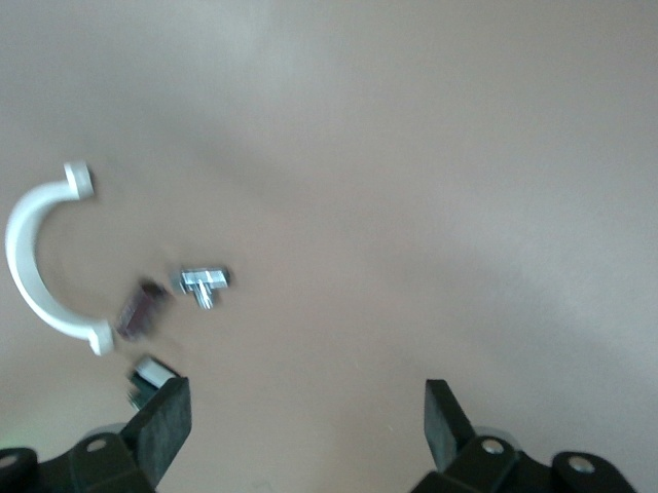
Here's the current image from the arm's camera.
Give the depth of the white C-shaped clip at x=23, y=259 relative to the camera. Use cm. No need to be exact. 43 centimetres
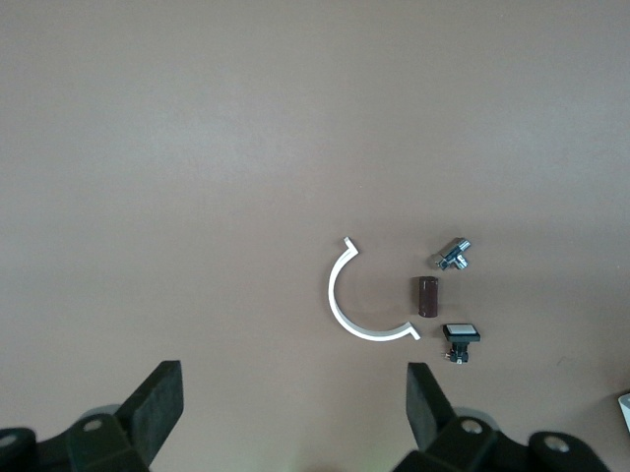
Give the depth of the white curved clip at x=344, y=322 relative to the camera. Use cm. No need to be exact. 61 centimetres
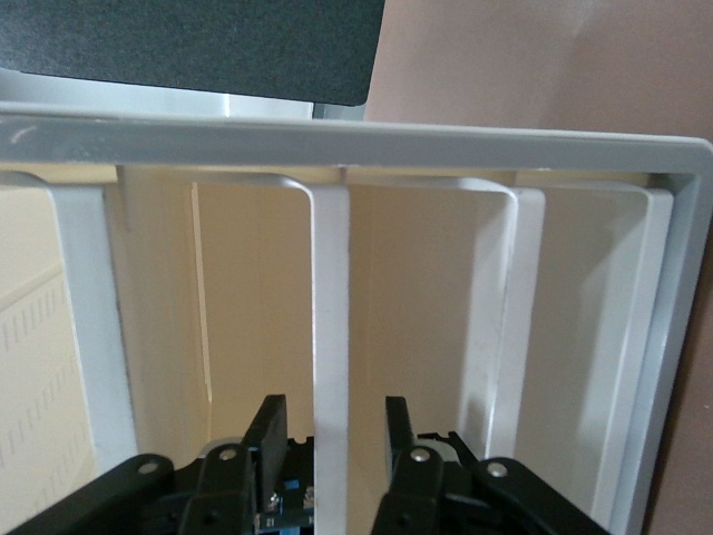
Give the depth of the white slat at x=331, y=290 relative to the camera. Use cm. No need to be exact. 13 centimetres
